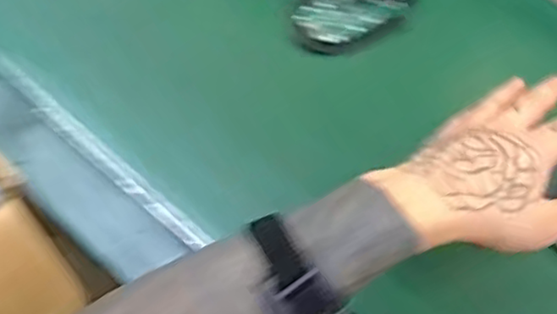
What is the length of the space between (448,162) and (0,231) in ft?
0.92

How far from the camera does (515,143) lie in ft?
1.25

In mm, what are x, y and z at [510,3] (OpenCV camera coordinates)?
(218, -145, 635)

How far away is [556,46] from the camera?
0.62 meters

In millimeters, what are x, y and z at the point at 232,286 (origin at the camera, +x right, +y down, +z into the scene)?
(-22, 62, 320)

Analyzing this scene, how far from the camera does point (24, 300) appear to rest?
426mm

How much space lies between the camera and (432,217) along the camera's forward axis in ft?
1.12

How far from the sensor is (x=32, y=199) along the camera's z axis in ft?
1.44

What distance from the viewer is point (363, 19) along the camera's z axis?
0.58m

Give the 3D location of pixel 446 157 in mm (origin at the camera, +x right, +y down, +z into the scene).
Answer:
(92, 0, 374)

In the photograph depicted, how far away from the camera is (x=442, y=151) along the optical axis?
1.241ft

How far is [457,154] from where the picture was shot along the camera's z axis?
0.38 meters

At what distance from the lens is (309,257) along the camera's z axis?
1.062ft
